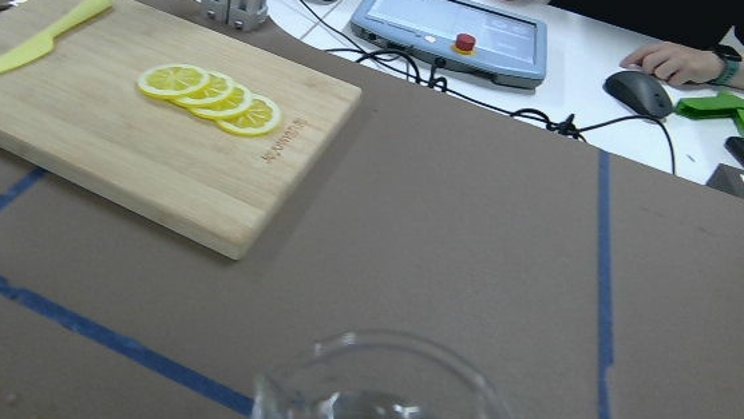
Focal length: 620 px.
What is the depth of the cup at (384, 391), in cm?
36.2
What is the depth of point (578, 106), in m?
0.891
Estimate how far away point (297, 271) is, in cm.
40.8
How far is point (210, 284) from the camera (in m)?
0.386
